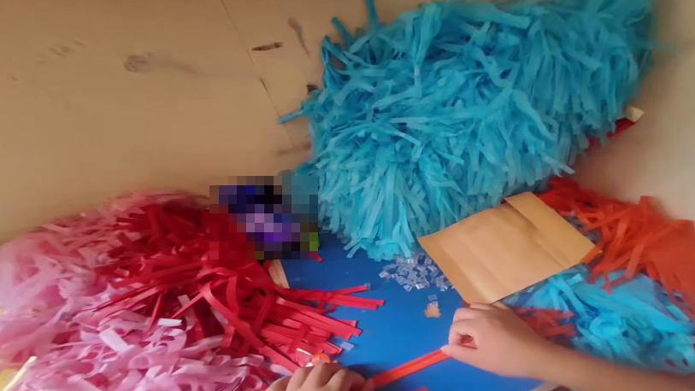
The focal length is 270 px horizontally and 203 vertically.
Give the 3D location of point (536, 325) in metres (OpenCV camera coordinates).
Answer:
(0.231, 0.212, 0.261)

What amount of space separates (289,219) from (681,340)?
1.923 ft

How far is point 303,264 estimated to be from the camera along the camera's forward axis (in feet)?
1.452

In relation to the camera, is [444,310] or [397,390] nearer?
[397,390]

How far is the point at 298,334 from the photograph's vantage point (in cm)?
32.5

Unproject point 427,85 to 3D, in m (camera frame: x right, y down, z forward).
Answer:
(0.109, -0.191, 0.389)

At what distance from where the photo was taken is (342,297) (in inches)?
14.55

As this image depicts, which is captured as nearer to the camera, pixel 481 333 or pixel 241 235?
pixel 481 333

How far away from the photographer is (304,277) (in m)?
0.418

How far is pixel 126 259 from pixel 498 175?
570 millimetres

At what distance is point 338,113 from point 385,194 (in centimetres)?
18.4

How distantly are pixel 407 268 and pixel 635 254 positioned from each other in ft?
1.133

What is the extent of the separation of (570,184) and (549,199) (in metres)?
0.097

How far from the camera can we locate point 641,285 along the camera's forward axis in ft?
0.922

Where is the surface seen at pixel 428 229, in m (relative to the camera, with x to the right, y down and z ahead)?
(0.132, 0.073, 0.423)

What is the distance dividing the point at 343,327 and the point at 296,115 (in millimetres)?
440

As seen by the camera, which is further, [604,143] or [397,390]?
[604,143]

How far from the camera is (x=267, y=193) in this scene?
1.602 feet

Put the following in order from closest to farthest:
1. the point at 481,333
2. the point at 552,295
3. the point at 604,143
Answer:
the point at 481,333, the point at 552,295, the point at 604,143

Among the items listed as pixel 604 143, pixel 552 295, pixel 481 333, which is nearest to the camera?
pixel 481 333

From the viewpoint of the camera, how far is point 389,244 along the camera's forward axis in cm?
43.5

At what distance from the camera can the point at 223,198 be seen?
0.505 metres

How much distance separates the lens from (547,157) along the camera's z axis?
346 millimetres
